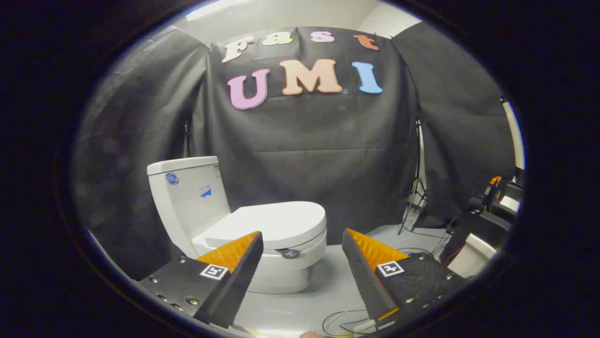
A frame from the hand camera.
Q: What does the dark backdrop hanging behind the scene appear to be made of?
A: The backdrop appears to be made of black fabric.
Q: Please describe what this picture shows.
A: The picture shows a fisheye view of two gripper fingers in front of a white toilet, with a black backdrop behind it bearing colourful letters that read "Fast UMI".
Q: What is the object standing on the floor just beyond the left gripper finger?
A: A white toilet
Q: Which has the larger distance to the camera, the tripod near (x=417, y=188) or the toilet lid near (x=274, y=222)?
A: the tripod
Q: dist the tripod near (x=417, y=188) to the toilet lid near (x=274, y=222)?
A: 119.4cm
